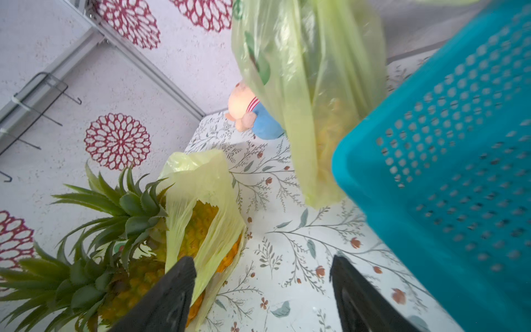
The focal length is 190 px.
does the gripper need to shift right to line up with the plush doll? No.
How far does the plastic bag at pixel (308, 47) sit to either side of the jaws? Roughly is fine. About 0.04 m right.
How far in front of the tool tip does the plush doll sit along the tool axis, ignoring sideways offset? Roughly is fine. Close to 0.28 m.
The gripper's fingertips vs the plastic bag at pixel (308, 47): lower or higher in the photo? In the photo, the gripper's fingertips appear lower than the plastic bag at pixel (308, 47).
